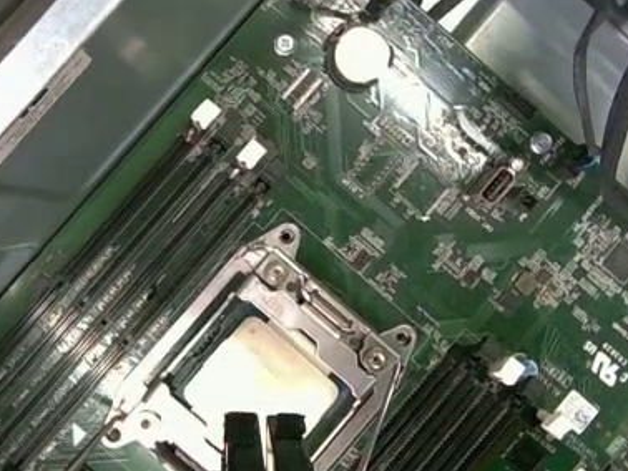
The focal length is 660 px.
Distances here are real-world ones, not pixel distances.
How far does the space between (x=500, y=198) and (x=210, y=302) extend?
107mm

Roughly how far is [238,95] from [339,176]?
1.85 inches

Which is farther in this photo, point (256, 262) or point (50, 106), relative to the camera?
point (256, 262)

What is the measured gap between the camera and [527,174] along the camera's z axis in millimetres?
253

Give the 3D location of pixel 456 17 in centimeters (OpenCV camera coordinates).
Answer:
(5.5, -8.6, 26.2)

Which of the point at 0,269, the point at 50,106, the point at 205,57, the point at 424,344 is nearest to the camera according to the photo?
the point at 50,106

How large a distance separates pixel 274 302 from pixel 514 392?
87 millimetres

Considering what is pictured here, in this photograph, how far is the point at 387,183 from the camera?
0.245 m

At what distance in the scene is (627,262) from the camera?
0.260m

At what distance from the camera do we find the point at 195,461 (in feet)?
0.758

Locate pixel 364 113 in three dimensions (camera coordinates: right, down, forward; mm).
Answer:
(18, -45, 243)

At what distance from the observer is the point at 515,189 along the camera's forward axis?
24.7 centimetres

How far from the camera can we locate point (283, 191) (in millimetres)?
239

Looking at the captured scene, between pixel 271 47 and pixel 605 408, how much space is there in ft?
0.591

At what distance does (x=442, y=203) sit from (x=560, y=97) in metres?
0.067

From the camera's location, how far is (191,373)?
230 millimetres

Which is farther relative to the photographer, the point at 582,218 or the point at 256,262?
the point at 582,218

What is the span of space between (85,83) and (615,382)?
0.219 metres

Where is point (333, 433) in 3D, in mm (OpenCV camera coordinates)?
(6, 69, 239)

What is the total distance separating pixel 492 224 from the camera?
252 millimetres

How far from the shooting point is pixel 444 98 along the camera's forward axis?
0.811 ft

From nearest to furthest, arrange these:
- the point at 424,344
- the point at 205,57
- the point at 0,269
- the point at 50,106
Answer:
the point at 50,106, the point at 0,269, the point at 205,57, the point at 424,344

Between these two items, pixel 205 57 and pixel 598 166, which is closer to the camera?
pixel 205 57
